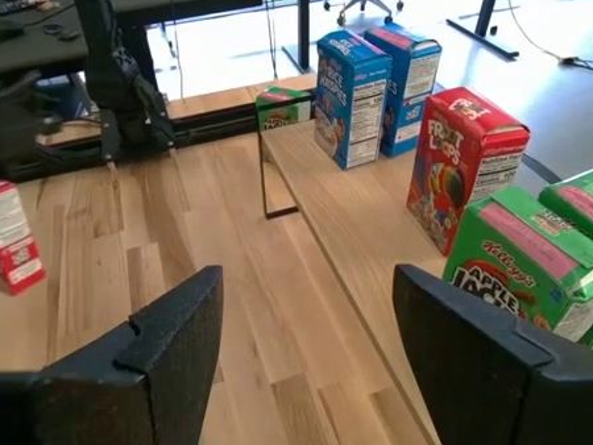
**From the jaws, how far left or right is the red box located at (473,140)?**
About 13.2 centimeters to the right.

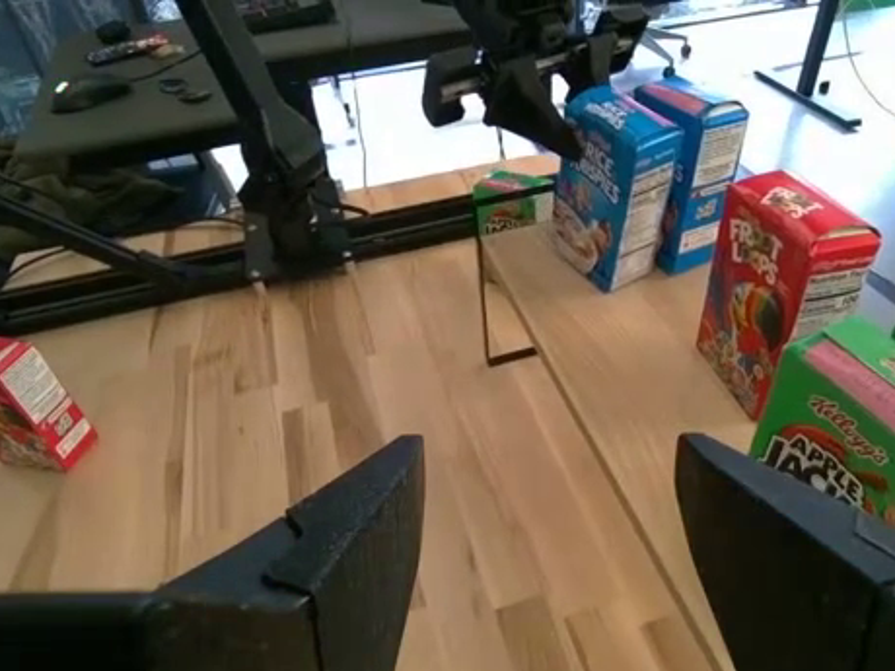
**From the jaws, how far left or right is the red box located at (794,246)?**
About 13.2 centimeters to the right.

